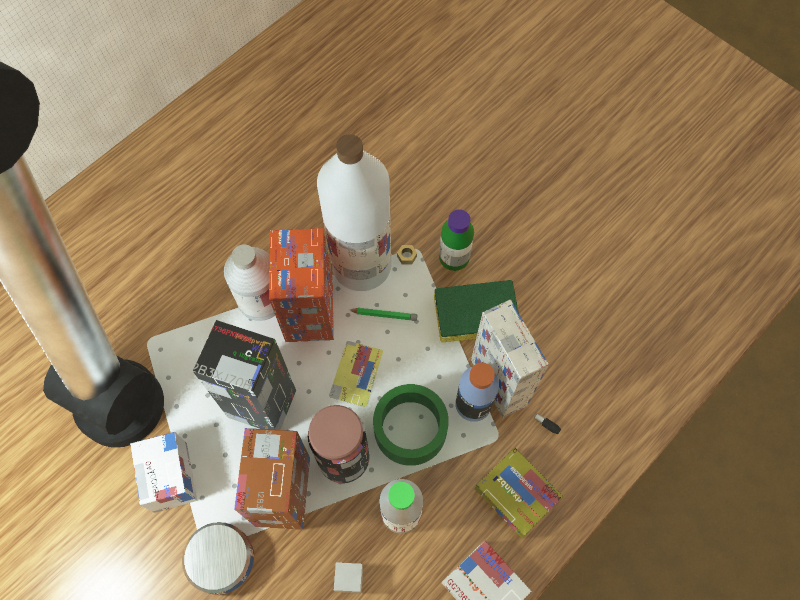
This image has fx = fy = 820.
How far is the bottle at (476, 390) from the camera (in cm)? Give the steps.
Real size: about 4.7 cm
Opposite edges: (459, 385), (495, 397)
Size in the image = sqrt((495 - 459)^2 + (397 - 385)^2) = 38 px
Depth = focal length * real size / size in the image = 820 * 4.7 / 38 = 101.4 cm
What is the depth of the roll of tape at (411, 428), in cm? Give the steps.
Real size: about 10.5 cm
Opposite edges: (411, 384), (411, 465)
Size in the image = 465 - 384 = 81 px
Depth = focal length * real size / size in the image = 820 * 10.5 / 81 = 106.3 cm
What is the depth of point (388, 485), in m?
0.99
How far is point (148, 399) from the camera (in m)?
1.10
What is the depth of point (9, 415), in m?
1.13
